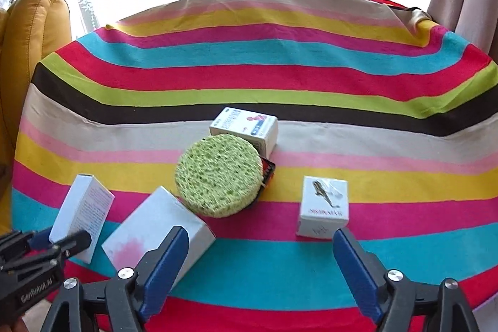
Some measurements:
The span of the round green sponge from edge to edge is 0.075 meters.
